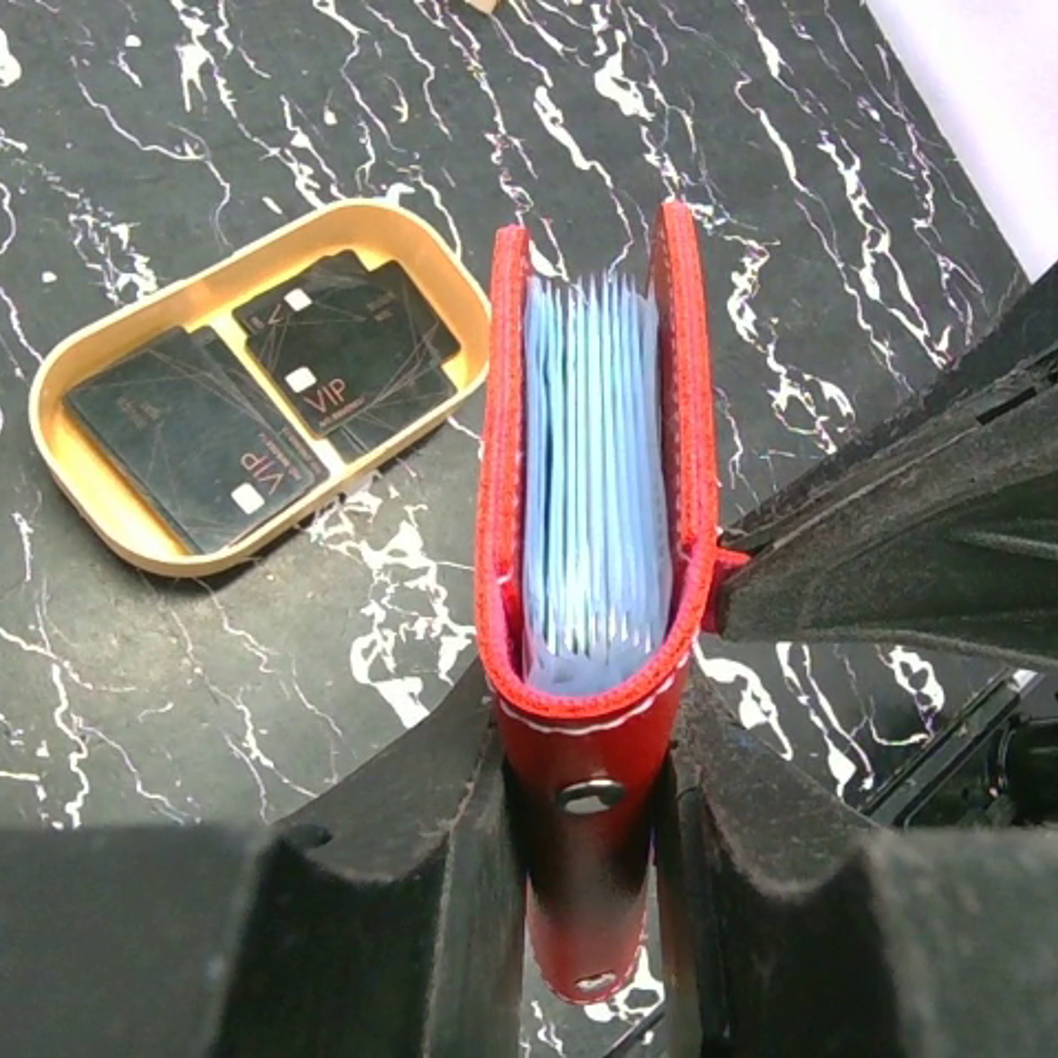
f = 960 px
Input: 5.8 cm of clearance, enough for the dark card near <175, 408>? Yes or no?
Output: no
